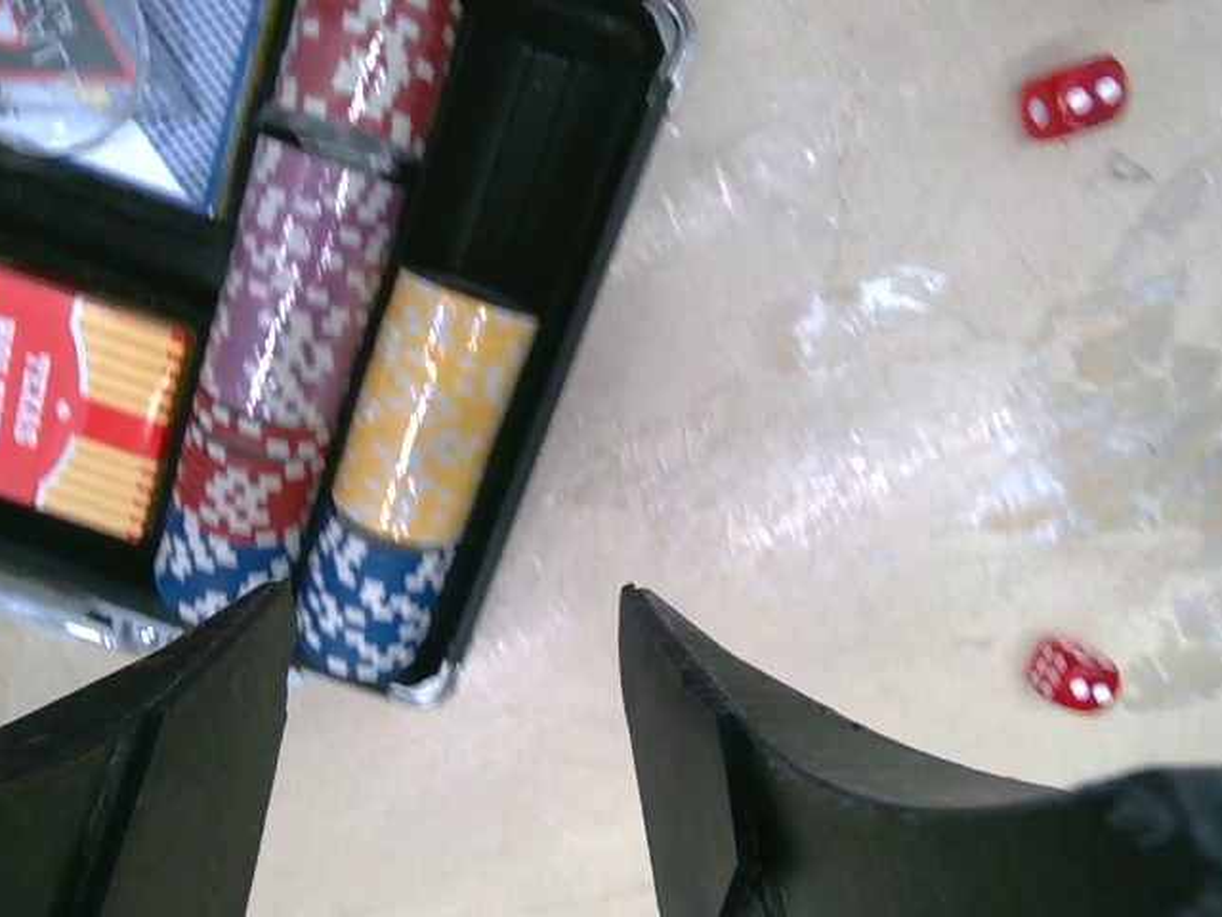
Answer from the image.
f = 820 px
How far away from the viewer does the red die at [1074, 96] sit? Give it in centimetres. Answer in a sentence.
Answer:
The camera is separated from the red die at [1074, 96] by 20.9 cm.
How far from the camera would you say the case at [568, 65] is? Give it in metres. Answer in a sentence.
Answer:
From the lens, the case at [568, 65] is about 0.219 m away.
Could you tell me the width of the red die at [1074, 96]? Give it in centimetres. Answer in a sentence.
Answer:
The real width of the red die at [1074, 96] is roughly 1.6 cm.
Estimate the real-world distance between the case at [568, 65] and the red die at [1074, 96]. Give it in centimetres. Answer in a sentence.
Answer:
The real-world distance between the case at [568, 65] and the red die at [1074, 96] is approximately 13.1 cm.
